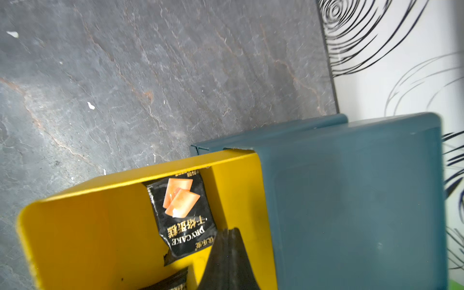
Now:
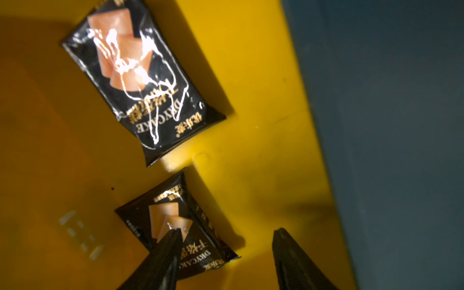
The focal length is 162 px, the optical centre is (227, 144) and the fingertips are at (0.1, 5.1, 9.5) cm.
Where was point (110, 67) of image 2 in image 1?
[170, 203]
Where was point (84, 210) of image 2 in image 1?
out of view
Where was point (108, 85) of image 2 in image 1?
[163, 212]
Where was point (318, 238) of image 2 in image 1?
out of view
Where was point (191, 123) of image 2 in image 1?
[206, 242]
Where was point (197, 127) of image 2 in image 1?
[208, 245]
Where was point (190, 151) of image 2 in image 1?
[194, 256]
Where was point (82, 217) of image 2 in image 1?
out of view
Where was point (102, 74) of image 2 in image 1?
[163, 206]
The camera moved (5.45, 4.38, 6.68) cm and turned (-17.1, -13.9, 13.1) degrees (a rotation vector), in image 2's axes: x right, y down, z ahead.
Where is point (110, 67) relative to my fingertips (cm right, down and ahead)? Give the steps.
Match in image 1: (170, 203)
Lens distortion: small
Without the rotation = (170, 203) rotated by (17.1, 13.9, -13.1) degrees = (221, 157)
Parallax in x = 221 - 110 = 111 px
Pixels from centre = 221 - 227 = -6 px
Depth = (focal length × move right - pixels from centre × move ahead) / parallax = (162 × 5.45 - (-6) × 6.68) / 111 = (882.9 - (-40.08)) / 111 = 922.98 / 111 = 8.3 cm
Right of the camera ≈ -6.0 cm
Down from the camera ≈ -3.7 cm
Offset = (right, down, depth) - fingertips = (-6.0, -3.7, 8.3) - (0.1, 5.1, 9.5) = (-6.1, -8.8, -1.2) cm
Is that point where the fingertips would close? no
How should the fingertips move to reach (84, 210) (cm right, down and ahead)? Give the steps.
Match in image 1: out of view, so can't triangulate
Depth by eye ≈ 9.4 cm
Right of the camera ≈ -8.2 cm
Down from the camera ≈ 3.6 cm
Offset = (right, down, depth) - fingertips = (-8.2, 3.6, 9.4) - (0.1, 5.1, 9.5) = (-8.3, -1.5, -0.1) cm
Is that point where the fingertips would close? no
